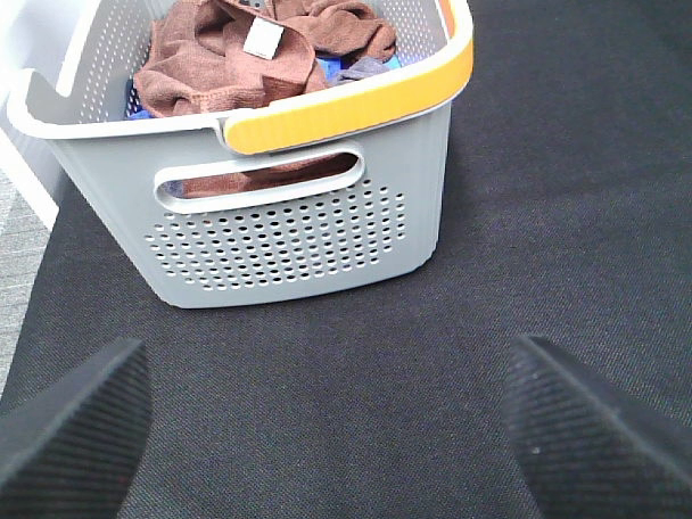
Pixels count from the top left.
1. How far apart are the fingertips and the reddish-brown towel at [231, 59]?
415mm
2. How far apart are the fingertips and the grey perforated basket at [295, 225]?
244mm
